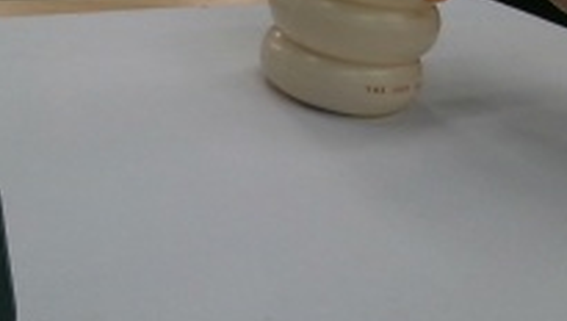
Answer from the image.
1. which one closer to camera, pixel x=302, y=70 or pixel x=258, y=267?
Pixel x=258, y=267.
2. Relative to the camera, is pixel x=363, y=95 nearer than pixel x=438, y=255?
No.
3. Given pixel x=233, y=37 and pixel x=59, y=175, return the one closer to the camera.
Pixel x=59, y=175.
